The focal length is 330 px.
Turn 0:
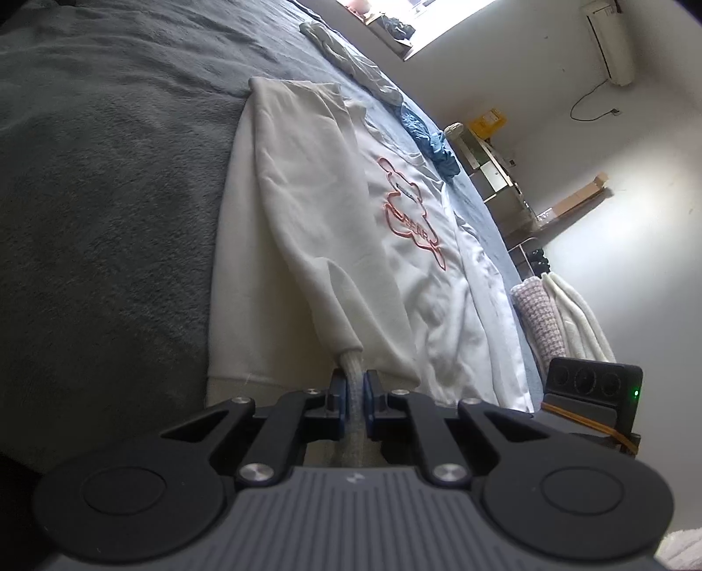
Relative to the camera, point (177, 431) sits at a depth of 71 mm.
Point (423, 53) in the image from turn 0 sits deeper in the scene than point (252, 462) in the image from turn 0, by 1712 mm.
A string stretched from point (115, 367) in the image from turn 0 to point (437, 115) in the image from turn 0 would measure 2613 mm.
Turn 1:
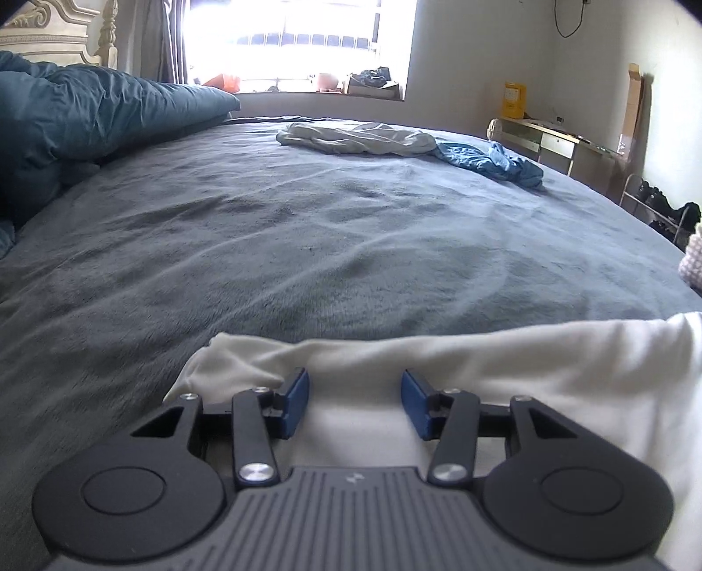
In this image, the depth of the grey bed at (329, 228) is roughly 326 mm.
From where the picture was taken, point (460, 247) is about 311 mm away.
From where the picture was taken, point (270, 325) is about 198 mm away.
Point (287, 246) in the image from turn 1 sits 290 mm from the camera.
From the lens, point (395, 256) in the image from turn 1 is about 285 mm away.
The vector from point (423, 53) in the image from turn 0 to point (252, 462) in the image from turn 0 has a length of 2511 mm.
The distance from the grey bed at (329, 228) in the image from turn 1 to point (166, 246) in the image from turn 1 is 164 mm.
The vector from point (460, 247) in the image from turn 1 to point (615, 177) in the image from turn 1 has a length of 2042 mm.
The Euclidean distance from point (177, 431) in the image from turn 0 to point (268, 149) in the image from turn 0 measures 221 mm.
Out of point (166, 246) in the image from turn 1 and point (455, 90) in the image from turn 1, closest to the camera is point (166, 246) in the image from turn 1.
